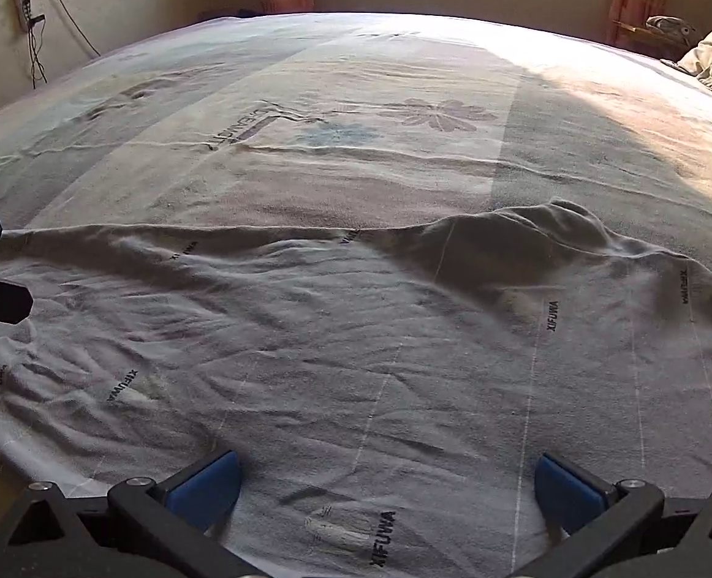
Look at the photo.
(1) The point at (55, 172) is it farther from camera than the point at (287, 476)?
Solution: yes
(2) Does the point at (253, 114) or the point at (284, 515) sit farther from the camera?
Solution: the point at (253, 114)
(3) Say which is nearer to the lens: the point at (208, 131) or the point at (410, 327).
Solution: the point at (410, 327)
(4) Along the viewing direction, how far away is the point at (156, 283)? A rough figure will do.
Solution: 22cm
